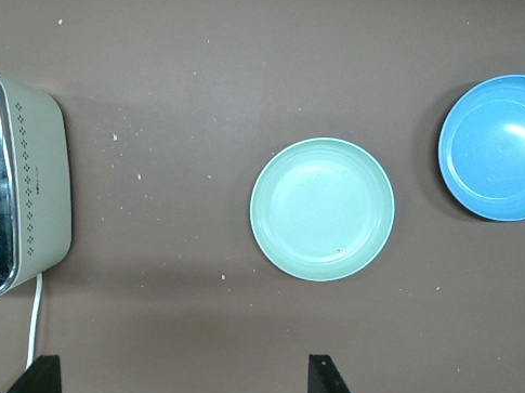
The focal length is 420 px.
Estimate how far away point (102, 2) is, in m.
0.58
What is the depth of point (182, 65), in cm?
58.4
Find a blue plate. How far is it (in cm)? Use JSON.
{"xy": [496, 148], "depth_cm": 57.7}
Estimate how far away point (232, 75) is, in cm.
58.4
